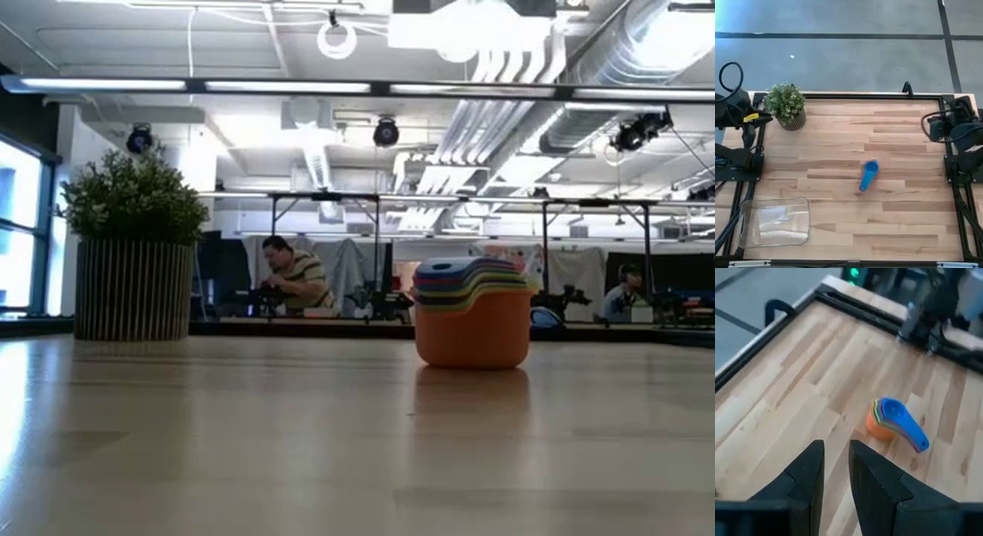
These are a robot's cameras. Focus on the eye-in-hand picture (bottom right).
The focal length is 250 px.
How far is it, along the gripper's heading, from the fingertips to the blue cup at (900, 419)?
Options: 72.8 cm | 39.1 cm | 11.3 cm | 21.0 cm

39.1 cm

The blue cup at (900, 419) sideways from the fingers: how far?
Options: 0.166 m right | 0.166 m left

0.166 m right

